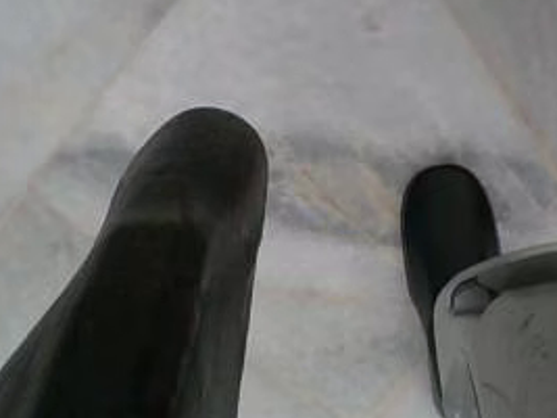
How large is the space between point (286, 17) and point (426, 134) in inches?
5.51

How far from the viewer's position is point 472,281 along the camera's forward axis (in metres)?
0.361

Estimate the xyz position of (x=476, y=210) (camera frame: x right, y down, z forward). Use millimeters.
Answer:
(145, 1, 613)

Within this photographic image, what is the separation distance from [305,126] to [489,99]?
14.1cm

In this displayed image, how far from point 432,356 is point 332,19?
0.262 metres

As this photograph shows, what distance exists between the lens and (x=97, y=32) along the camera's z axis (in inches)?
26.29

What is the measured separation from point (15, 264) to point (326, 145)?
0.263m

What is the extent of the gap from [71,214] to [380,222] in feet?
0.792

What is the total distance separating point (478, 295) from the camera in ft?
1.132

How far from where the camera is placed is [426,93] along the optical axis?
0.631 meters

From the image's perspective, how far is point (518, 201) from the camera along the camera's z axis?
2.057 feet

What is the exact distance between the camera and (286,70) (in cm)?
64.6

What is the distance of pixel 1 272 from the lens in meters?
0.696

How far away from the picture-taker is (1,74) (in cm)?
68.4

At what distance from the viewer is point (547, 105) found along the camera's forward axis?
618 mm

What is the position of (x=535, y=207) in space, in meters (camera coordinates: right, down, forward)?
(0.193, -0.001, 0.625)

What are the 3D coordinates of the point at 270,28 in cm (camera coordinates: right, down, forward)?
(-0.7, -13.9, 64.6)
